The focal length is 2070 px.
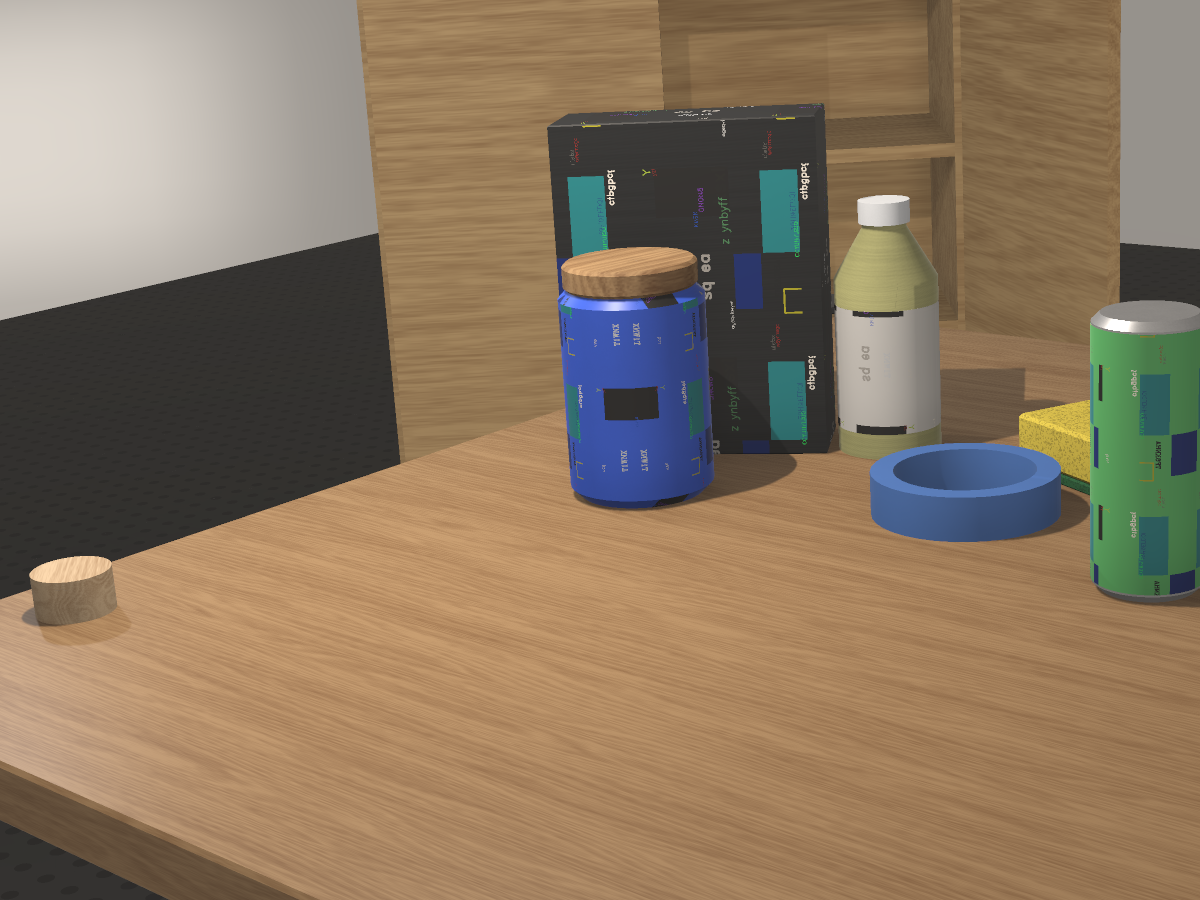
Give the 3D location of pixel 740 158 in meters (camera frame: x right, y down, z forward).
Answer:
(0.081, -0.168, 1.196)

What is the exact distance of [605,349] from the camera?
3.706ft

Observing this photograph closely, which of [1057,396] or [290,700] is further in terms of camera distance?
[1057,396]

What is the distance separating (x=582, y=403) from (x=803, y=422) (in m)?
0.156

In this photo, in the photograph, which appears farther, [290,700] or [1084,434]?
[1084,434]

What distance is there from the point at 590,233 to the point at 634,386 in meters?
0.135

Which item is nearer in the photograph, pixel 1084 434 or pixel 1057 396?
pixel 1084 434

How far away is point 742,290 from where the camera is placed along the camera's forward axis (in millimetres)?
1218

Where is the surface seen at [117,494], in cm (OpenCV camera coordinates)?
(-97.2, 9.0, 418.0)

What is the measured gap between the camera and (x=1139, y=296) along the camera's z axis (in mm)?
5307

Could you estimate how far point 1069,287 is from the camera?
213.7 cm

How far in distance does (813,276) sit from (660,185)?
104 millimetres

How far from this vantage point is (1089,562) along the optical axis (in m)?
1.025

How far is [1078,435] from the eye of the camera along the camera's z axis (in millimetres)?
1127

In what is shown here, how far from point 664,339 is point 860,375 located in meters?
0.143

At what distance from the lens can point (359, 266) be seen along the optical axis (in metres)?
6.421

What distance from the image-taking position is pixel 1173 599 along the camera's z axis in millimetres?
966
